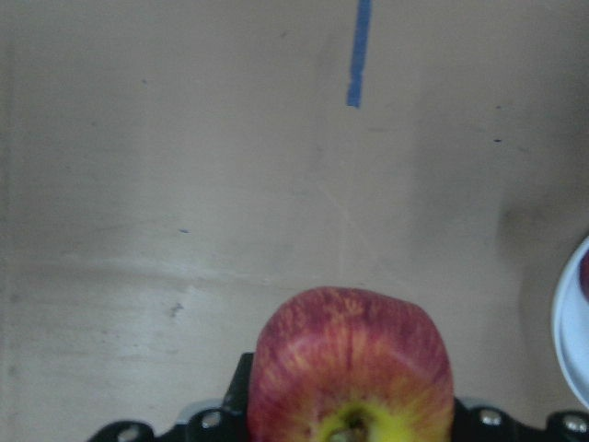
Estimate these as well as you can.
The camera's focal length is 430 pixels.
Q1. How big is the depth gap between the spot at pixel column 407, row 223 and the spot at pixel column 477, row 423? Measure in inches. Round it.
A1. The depth of the spot at pixel column 407, row 223 exceeds that of the spot at pixel column 477, row 423 by 8 in.

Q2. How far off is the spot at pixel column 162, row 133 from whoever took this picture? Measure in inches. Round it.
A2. The spot at pixel column 162, row 133 is at a depth of 12 in.

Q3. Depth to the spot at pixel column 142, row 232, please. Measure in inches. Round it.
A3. From where the picture was taken, the spot at pixel column 142, row 232 is about 13 in away.

